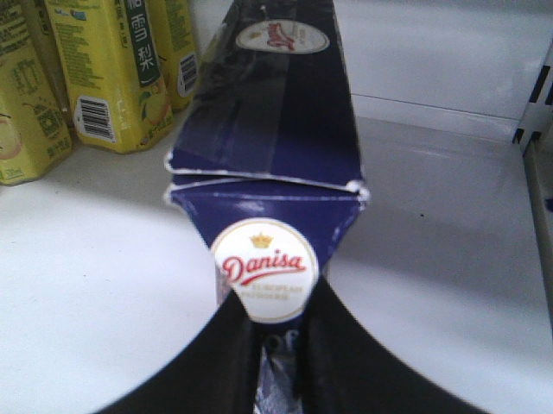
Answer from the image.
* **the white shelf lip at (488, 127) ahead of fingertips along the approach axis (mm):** 227
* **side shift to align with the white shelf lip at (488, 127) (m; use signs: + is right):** 0.17
